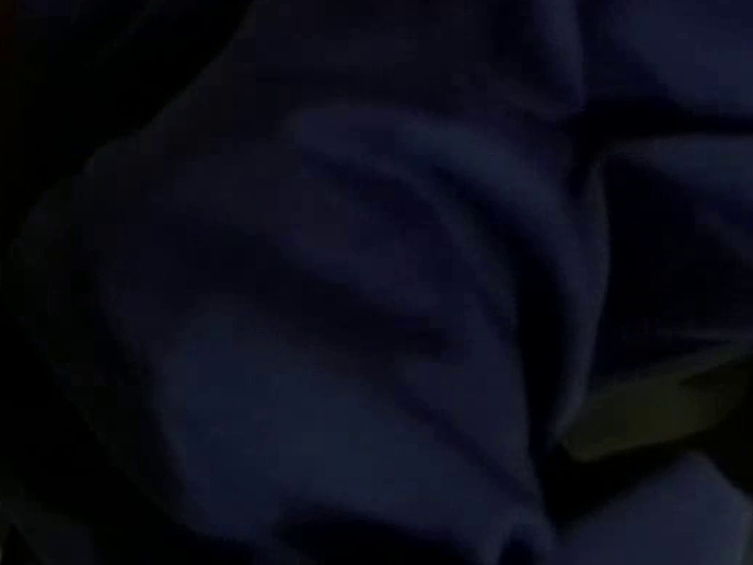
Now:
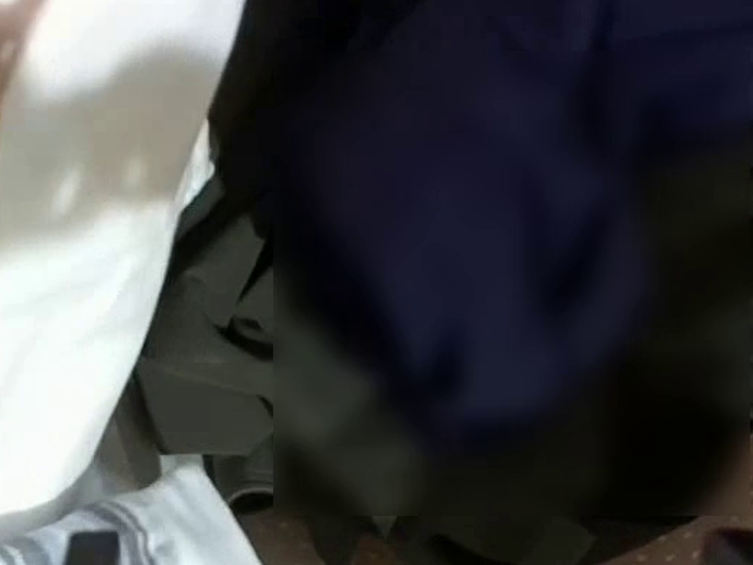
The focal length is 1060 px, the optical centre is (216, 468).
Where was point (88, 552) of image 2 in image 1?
on the gripper
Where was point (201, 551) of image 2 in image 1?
out of view
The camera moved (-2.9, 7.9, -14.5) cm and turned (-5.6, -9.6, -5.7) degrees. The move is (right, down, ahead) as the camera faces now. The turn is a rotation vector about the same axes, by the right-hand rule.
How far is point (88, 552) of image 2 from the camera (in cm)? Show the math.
Same point in image 1: it moves with the camera, so can't triangulate
Depth ~ 14.8 cm
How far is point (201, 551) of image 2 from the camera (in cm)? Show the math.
Same point in image 1: out of view, so can't triangulate
Depth ~ 38.4 cm
